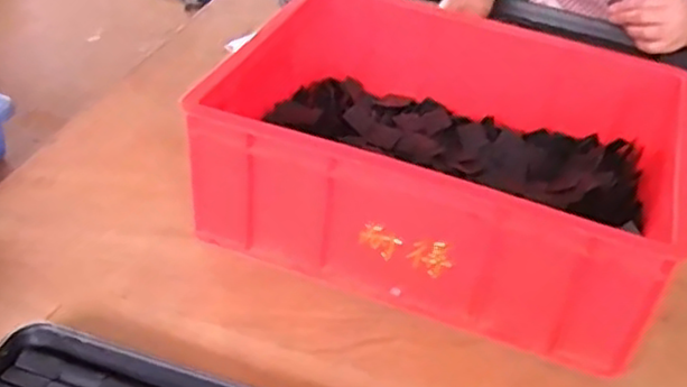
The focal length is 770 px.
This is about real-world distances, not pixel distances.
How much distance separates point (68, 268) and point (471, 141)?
0.401 metres

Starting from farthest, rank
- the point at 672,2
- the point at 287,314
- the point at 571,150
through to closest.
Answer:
the point at 672,2
the point at 571,150
the point at 287,314

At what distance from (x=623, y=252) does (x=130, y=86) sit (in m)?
0.584

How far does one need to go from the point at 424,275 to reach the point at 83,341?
269 millimetres

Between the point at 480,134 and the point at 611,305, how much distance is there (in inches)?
10.65

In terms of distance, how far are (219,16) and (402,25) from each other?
1.094 feet

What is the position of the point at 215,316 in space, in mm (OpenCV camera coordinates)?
(-105, 102, 637)

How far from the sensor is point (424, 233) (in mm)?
609

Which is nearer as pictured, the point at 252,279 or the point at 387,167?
the point at 387,167

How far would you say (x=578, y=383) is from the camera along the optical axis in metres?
0.613

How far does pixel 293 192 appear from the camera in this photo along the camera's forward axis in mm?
636

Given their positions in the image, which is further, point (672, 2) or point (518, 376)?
point (672, 2)

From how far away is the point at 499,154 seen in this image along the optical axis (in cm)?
78.1

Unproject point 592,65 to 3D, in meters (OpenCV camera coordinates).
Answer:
(0.250, -0.128, 0.768)

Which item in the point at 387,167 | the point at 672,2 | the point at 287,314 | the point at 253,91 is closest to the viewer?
the point at 387,167

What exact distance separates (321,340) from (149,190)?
0.233 meters

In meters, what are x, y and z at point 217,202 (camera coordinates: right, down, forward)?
(-0.107, 0.008, 0.665)

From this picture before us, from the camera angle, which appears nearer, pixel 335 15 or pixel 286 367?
pixel 286 367

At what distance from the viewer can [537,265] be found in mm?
582

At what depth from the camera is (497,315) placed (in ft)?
2.057

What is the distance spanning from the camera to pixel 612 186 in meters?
0.719

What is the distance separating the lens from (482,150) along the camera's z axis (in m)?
0.778

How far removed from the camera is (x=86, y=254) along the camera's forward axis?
0.668m
